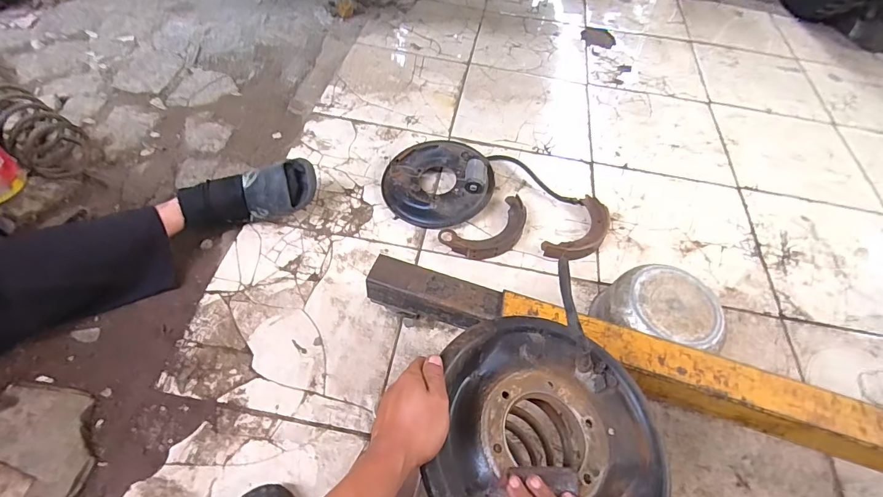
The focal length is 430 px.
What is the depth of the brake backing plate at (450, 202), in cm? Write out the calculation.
Opposite edges: (380, 185), (494, 184)
Physical span parallel to the image plane ≈ 28.1 cm
Apparent span = sqrt((494 - 380)^2 + (185 - 184)^2) = 114 px
Depth = focal length * physical span / apparent span = 430 * 28.1 / 114 = 106.0 cm
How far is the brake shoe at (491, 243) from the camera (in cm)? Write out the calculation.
Opposite edges: (440, 242), (521, 200)
Physical span parallel to the image plane ≈ 21.5 cm
Apparent span = sqrt((521 - 440)^2 + (242 - 200)^2) = 91 px
Depth = focal length * physical span / apparent span = 430 * 21.5 / 91 = 101.6 cm
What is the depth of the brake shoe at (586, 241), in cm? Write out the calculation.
Opposite edges: (597, 198), (545, 256)
Physical span parallel to the image plane ≈ 18.4 cm
Apparent span = sqrt((597 - 545)^2 + (256 - 198)^2) = 78 px
Depth = focal length * physical span / apparent span = 430 * 18.4 / 78 = 101.4 cm
